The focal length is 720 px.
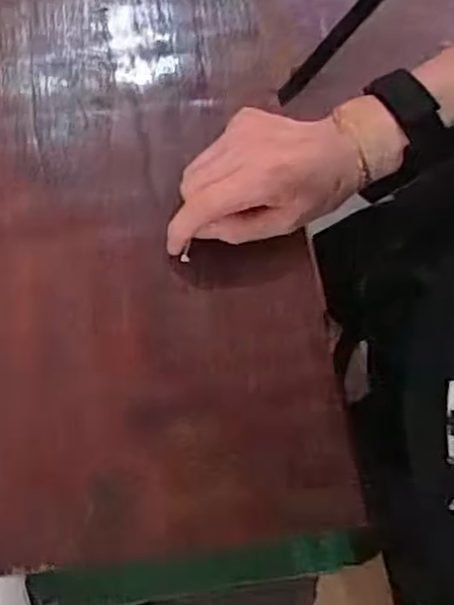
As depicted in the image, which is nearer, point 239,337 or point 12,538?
point 12,538

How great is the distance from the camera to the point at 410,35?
1.583 meters

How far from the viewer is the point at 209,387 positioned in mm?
445

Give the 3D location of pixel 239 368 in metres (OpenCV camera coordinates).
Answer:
(0.006, 0.040, 0.449)

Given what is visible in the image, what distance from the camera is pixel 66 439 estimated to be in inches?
16.77

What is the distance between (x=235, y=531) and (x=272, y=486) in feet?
0.109

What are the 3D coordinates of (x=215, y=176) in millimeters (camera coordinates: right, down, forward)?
(-8, -74, 425)

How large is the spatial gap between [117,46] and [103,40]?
11mm

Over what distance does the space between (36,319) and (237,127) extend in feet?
0.562

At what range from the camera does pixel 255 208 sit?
16.98 inches

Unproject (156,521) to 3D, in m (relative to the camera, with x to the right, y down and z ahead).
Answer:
(-0.042, 0.126, 0.424)

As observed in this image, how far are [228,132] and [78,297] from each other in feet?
0.454

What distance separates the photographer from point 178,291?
1.480 ft

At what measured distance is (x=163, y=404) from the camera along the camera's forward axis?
1.444 feet

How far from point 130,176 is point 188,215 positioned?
2.95 inches

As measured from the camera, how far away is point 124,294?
0.451 meters

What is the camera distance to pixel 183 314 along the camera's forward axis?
17.73 inches

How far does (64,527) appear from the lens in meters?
0.414

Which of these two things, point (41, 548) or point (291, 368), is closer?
point (41, 548)

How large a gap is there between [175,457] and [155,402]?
3.4 cm
